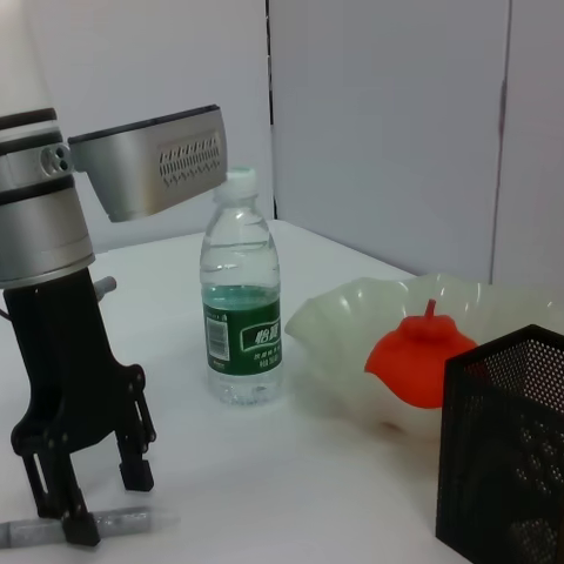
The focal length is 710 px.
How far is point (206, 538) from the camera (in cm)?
41.1
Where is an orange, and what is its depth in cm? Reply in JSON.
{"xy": [421, 358], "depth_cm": 48.9}
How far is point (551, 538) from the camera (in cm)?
33.1
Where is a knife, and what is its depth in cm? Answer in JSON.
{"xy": [21, 536], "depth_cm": 40.7}
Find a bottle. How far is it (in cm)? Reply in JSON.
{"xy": [242, 301], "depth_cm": 51.5}
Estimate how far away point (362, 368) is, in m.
0.578
